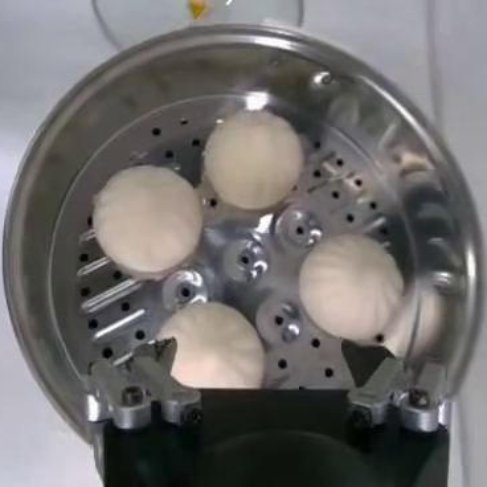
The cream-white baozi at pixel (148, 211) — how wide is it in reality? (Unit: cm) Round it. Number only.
7
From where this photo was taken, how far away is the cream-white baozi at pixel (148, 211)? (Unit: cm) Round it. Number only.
29
